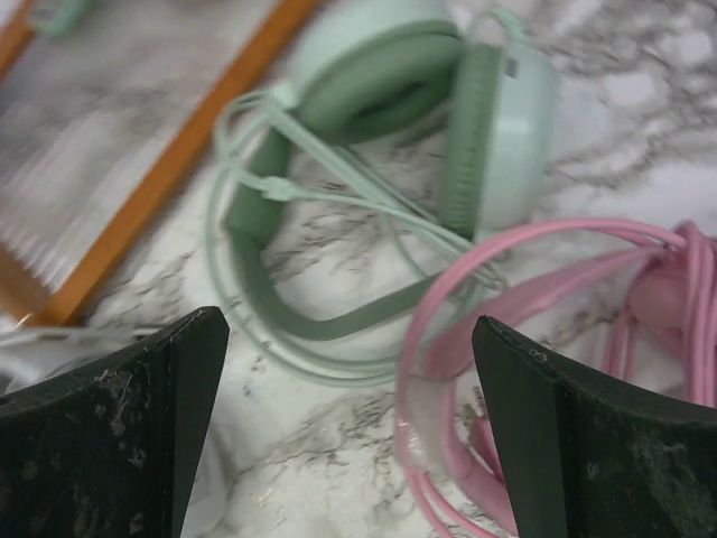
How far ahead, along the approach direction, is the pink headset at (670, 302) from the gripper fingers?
Still 3.0 centimeters.
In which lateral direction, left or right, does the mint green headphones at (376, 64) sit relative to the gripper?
Looks like right.
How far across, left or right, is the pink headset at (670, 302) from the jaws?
Around 14.1 centimeters to the right.
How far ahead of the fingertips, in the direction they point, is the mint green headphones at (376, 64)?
The mint green headphones at (376, 64) are 13.6 centimeters ahead.
